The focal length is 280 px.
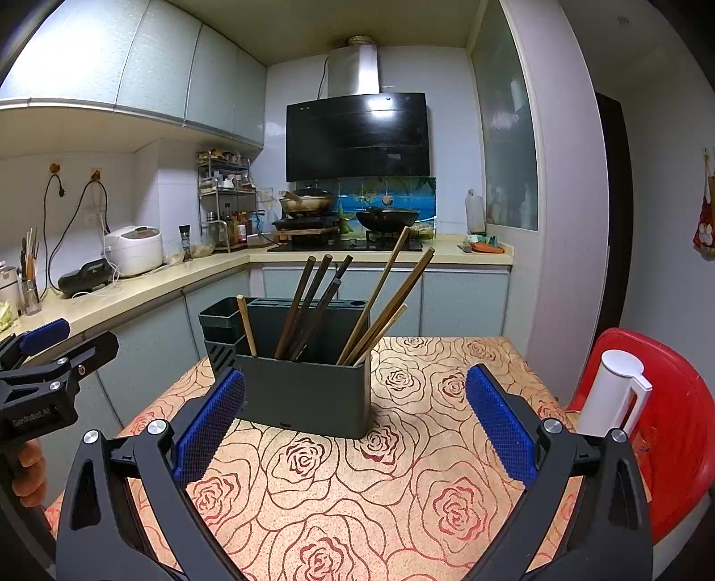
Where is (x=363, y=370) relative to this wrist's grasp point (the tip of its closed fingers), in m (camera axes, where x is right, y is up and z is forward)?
(0.008, -0.047, 0.160)

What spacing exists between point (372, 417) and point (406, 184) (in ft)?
4.814

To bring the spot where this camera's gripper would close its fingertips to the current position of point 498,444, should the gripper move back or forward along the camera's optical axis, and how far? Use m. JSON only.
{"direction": "back", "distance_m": 0.053}

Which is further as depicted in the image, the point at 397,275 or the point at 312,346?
the point at 397,275

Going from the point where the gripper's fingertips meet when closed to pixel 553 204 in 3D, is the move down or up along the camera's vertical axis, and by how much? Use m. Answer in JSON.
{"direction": "up", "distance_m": 0.323}

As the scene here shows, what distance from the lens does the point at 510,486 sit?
0.210m

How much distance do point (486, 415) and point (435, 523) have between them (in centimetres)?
20.3

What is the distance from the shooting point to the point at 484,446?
28.0 cm

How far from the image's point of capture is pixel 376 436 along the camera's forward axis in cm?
32.1

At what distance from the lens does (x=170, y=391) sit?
15.31 inches

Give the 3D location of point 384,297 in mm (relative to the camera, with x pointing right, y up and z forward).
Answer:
(124, -18, 1175)

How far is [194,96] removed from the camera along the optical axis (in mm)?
906

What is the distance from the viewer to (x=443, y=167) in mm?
1464

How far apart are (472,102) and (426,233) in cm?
92.6

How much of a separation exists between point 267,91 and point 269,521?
2.176 metres

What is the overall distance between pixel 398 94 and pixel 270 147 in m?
0.910

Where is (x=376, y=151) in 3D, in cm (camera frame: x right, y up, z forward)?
(12.3, 80.2, 140.8)

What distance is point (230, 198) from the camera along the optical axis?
4.764ft

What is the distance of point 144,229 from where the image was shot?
35.89 inches

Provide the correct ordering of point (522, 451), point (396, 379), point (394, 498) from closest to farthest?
point (522, 451)
point (394, 498)
point (396, 379)

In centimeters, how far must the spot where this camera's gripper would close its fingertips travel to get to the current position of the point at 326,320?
19.3

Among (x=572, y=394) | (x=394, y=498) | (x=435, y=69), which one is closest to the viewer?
(x=394, y=498)

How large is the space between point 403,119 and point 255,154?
1.007m

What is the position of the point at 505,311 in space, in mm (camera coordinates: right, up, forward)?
(662, -80, 1082)

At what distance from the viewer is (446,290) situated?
111.1 centimetres

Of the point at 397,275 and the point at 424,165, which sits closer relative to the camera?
the point at 397,275

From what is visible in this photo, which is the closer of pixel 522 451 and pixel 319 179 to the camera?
pixel 522 451
